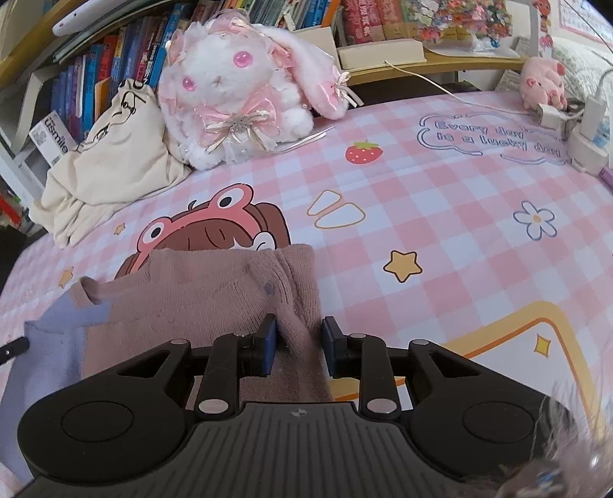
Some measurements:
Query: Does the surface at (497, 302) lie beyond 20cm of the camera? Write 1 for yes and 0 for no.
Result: 0
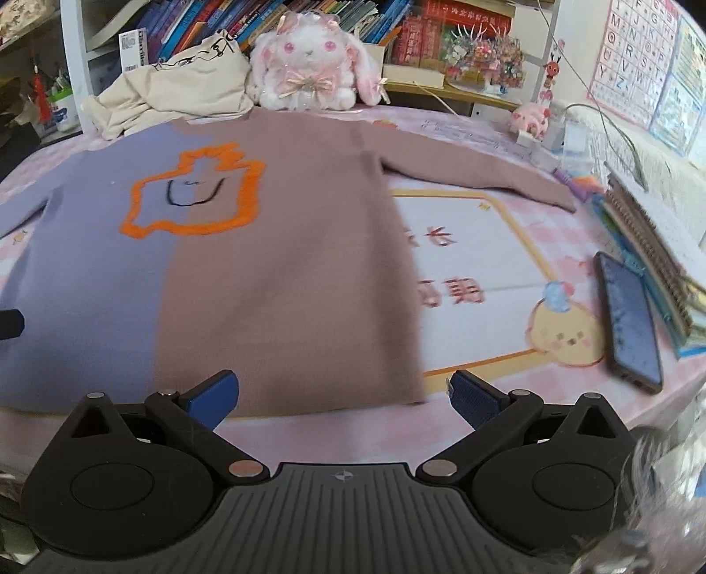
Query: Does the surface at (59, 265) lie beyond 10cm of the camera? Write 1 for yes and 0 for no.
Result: 1
